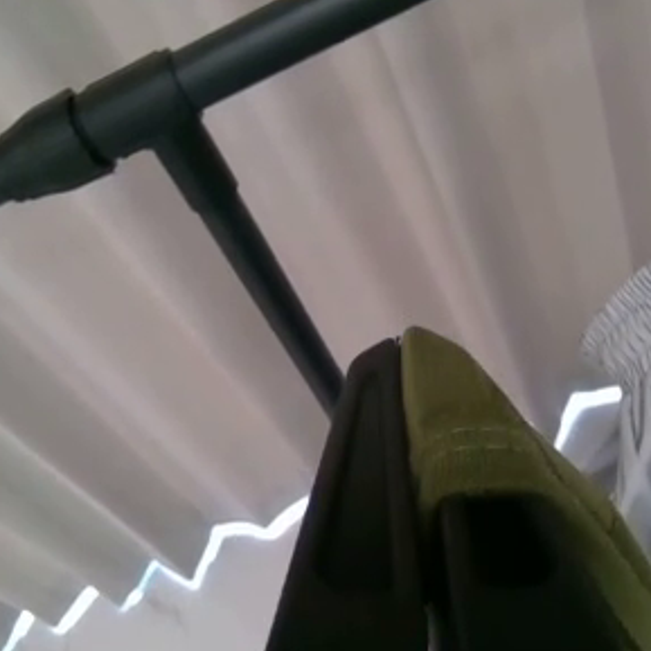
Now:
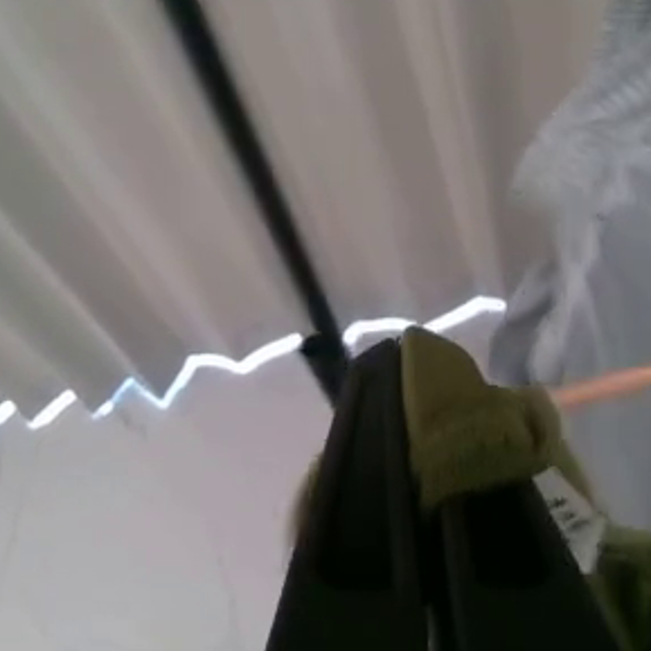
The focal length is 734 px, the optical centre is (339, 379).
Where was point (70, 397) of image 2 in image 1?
[93, 594]
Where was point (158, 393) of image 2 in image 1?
[186, 573]
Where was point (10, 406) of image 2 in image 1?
[29, 616]
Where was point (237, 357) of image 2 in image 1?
[264, 522]
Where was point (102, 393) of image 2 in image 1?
[126, 583]
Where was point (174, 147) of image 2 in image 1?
[174, 328]
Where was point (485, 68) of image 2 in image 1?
[476, 200]
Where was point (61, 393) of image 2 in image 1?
[82, 591]
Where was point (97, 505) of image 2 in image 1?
out of view
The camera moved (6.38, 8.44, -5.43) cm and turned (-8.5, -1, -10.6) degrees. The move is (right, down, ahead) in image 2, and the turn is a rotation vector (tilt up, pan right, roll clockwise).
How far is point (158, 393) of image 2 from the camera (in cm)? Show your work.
In image 1: (186, 573)
Lens distortion: small
Corrected for the turn = (186, 573) rotated by (8.5, 1, 10.6) degrees = (181, 431)
Disparity in y = 431 − 393 = 38 px
Pixels from centre = 431 − 379 = 52 px
Depth = (focal length × move down − pixels from centre × move ahead) ÷ disparity = (734 × 8.44 − 52 × (-5.43)) ÷ 38 = (6194.96 − (-282.36)) ÷ 38 = 6477.32 ÷ 38 = 170.5 cm
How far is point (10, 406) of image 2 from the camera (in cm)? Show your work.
In image 1: (29, 616)
Lens distortion: small
Corrected for the turn = (29, 616) rotated by (8.5, 1, 10.6) degrees = (26, 443)
Disparity in y = 443 − 406 = 37 px
Pixels from centre = 443 − 379 = 64 px
Depth = (focal length × move down − pixels from centre × move ahead) ÷ disparity = (734 × 8.44 − 64 × (-5.43)) ÷ 37 = (6194.96 − (-347.52)) ÷ 37 = 6542.48 ÷ 37 = 176.8 cm
